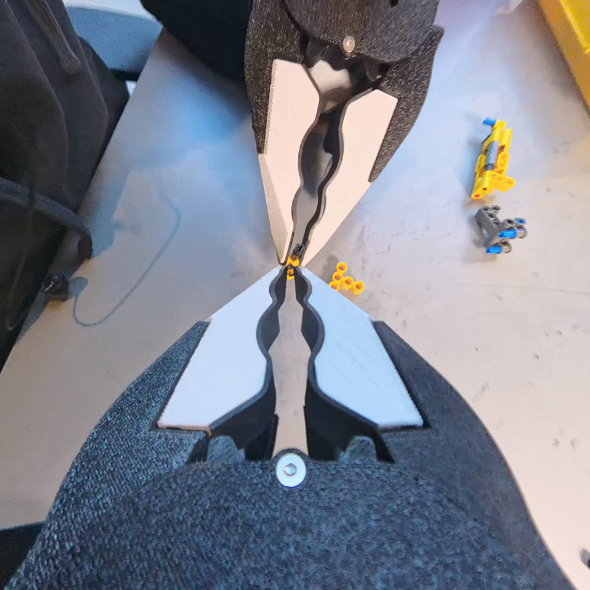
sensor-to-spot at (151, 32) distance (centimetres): 32.8
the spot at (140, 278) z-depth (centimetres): 18.9
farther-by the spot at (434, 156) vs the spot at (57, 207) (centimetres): 7.3
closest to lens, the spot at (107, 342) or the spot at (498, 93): spot at (107, 342)
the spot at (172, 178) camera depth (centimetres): 21.1
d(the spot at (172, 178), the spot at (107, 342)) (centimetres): 13.1
